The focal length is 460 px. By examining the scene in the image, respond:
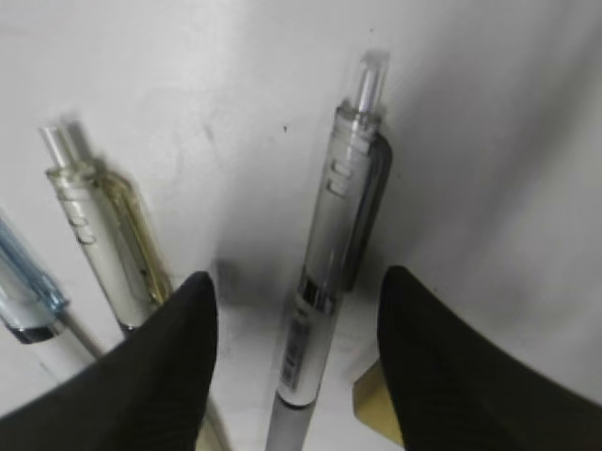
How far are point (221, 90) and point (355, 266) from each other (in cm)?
5.6

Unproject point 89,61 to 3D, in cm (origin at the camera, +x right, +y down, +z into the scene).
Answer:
(-4.9, -3.4, 10.7)

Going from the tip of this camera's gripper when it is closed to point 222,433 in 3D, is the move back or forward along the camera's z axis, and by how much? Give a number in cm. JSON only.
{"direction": "forward", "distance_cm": 2.8}

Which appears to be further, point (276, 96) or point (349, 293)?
point (349, 293)

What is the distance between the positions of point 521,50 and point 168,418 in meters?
0.103

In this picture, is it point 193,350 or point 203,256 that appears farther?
point 203,256

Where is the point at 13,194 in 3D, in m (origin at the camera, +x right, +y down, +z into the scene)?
(-0.075, -0.003, 0.121)

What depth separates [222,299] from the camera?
0.131m

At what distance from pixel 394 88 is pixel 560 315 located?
0.258 feet

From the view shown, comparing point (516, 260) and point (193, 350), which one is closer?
point (193, 350)

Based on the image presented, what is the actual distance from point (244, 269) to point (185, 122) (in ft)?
0.139

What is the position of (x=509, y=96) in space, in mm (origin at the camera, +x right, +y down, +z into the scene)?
(47, -25, 105)

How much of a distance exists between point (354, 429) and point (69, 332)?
92mm

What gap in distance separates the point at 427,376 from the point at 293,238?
1.99 inches

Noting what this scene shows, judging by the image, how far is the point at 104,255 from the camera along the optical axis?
4.58 inches

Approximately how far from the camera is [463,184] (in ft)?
0.375

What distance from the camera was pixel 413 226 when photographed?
0.120m

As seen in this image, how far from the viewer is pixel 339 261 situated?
0.380 ft

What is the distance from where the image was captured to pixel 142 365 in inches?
3.01

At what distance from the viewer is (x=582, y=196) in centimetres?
11.4

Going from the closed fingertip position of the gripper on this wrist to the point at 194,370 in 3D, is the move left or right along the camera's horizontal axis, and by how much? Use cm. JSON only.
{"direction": "left", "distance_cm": 2.2}

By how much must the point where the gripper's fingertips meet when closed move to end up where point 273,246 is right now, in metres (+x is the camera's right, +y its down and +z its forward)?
(-0.007, -0.015, 0.003)

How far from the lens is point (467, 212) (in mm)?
117

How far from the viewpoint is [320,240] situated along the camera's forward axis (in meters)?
0.114

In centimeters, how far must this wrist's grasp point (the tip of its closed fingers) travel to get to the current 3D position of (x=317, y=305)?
0.5
